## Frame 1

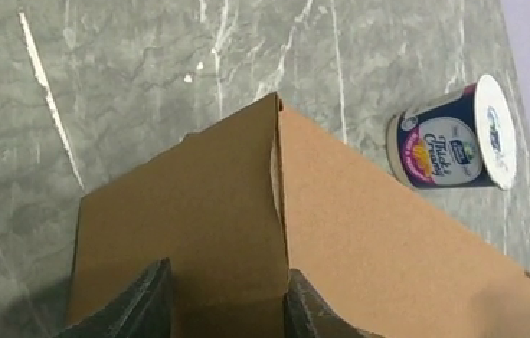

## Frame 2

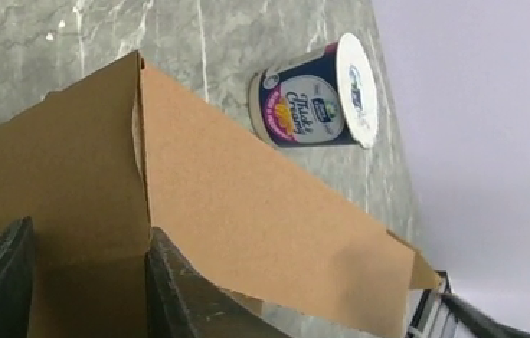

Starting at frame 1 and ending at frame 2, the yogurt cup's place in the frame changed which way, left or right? Left
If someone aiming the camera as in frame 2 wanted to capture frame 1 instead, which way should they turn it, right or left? Left
